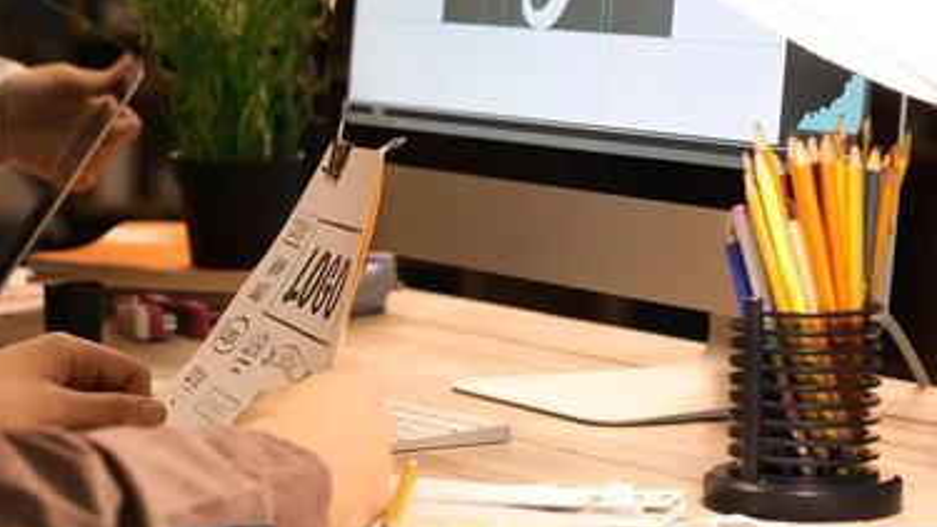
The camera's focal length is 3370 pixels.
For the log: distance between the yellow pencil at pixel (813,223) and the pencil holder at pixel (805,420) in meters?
0.10 m

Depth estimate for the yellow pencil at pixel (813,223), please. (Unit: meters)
1.76 m

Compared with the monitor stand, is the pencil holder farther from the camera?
no

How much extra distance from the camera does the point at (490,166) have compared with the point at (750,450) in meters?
0.41 m

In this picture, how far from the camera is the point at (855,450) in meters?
1.76 m

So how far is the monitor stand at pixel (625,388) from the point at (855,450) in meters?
0.36 m

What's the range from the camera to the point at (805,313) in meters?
1.74 m

